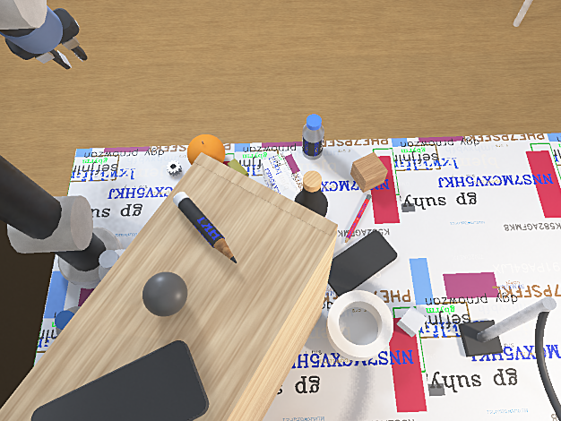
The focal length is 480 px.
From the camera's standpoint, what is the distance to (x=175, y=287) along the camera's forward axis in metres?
0.462

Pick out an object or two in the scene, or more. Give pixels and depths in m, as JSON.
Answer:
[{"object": "phone", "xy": [123, 408], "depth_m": 0.449}]

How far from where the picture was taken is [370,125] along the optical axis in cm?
188.1

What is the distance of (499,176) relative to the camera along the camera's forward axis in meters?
1.007

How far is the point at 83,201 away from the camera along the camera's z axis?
80.2 centimetres

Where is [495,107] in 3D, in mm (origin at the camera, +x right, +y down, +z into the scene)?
(867, -417, 1899)

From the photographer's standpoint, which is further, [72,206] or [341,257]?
[341,257]

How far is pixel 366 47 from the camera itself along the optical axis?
204.5cm

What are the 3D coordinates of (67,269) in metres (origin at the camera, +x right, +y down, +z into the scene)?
(-0.398, 0.109, 0.919)

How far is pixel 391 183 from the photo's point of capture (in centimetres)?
101.0

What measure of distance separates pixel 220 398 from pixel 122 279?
157 mm

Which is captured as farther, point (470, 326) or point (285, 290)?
point (470, 326)

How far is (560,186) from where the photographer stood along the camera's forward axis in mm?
993

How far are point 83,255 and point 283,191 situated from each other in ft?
1.233

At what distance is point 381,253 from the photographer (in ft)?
3.078

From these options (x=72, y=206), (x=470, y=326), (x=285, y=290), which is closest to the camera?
(x=285, y=290)

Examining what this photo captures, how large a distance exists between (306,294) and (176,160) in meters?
0.603

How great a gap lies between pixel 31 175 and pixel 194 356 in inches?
64.29
